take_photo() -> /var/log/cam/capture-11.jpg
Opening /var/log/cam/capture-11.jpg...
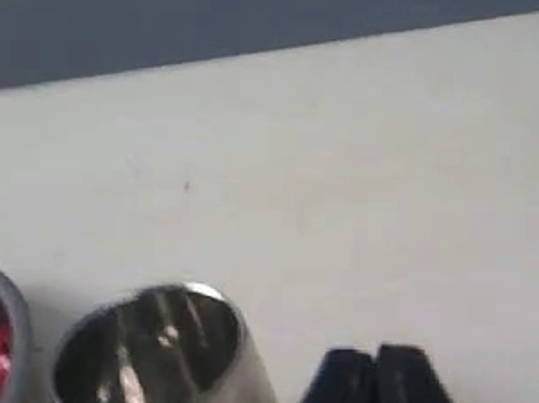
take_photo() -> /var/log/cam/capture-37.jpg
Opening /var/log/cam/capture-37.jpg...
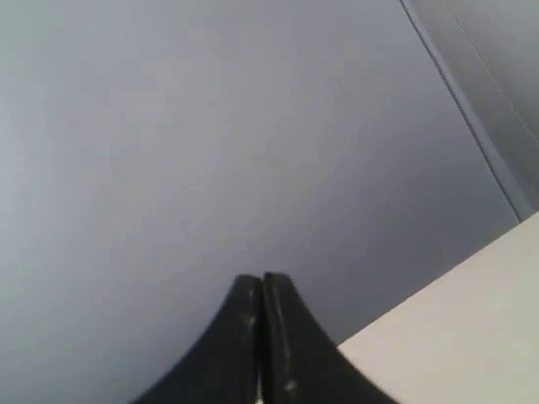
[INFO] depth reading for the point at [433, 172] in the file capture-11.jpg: 50 cm.
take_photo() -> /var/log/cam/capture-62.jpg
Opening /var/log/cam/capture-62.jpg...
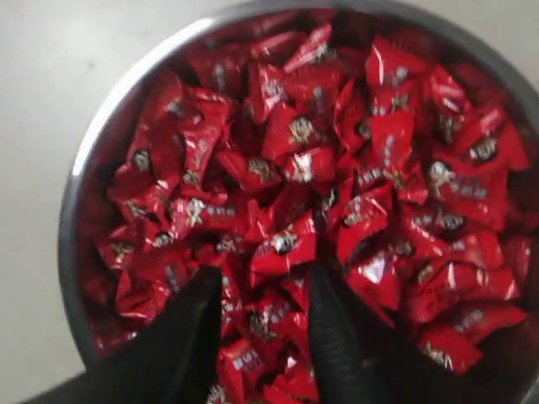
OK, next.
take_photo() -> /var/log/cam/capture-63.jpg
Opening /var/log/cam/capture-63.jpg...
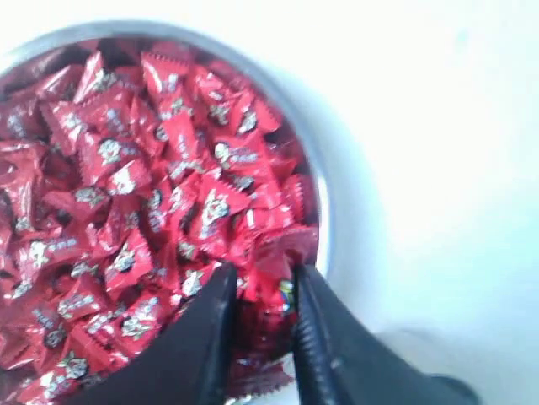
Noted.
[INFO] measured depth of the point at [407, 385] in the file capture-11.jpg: 10 cm.
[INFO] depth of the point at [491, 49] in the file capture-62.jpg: 18 cm.
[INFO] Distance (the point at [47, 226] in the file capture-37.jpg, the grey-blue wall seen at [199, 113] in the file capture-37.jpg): 32 cm.
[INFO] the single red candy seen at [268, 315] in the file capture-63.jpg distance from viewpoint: 9 cm.
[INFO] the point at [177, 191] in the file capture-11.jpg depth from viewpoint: 53 cm.
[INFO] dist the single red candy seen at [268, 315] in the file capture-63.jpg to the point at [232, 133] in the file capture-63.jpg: 17 cm.
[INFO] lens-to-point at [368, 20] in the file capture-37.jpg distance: 86 cm.
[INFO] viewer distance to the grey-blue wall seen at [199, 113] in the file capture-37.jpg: 83 cm.
